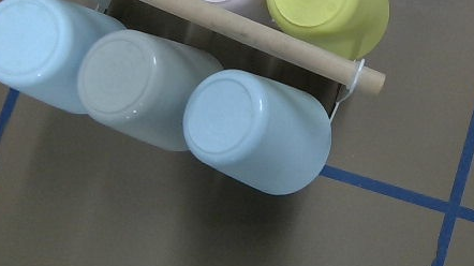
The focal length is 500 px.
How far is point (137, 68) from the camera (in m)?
0.285
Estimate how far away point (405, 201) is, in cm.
42.7
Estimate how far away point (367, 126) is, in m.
0.435
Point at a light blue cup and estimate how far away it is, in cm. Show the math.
Location: (262, 131)
Opposite edges: (238, 179), (277, 81)
Apparent span = √((277 - 238)² + (179 - 81)²) = 105 px
True span ≈ 6.3 cm
Depth = focal length × true span / apparent span = 500 × 6.3 / 105 = 30.0 cm
